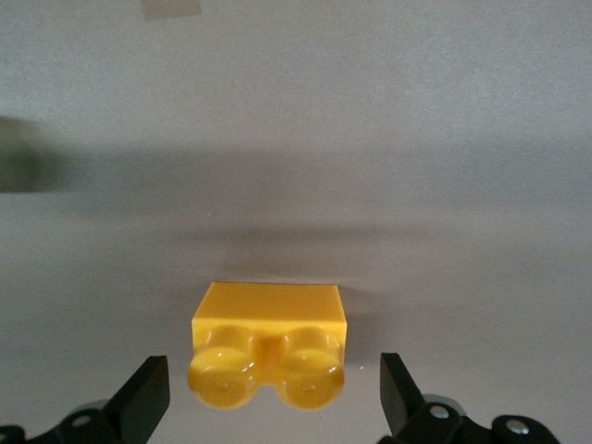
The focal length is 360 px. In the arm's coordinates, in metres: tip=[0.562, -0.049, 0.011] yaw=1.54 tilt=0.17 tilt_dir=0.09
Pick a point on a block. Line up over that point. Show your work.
Block: pixel (269, 324)
Spot straight below the gripper: (276, 361)
Offset right in the image ≈ -0.002 m
Offset up in the image ≈ 0.024 m
Image right, in the arm's axes = (cos(yaw), sin(yaw)) = (cos(1.54), sin(1.54)) = (0.031, 1.000)
Image up, in the arm's axes = (-sin(yaw), cos(yaw)) = (-1.000, 0.031)
Move = offset right × image right + offset up × image up = -0.002 × (0.031, 1.000) + 0.024 × (-1.000, 0.031) = (-0.024, -0.001) m
Goal = tip + move = (0.562, -0.049) + (-0.024, -0.001) = (0.538, -0.050) m
Distance to move = √((-0.024)² + (-0.001)²) = 0.024 m
Lined up before moving (within 0.02 m)? 0.024 ≥ 0.02, so no
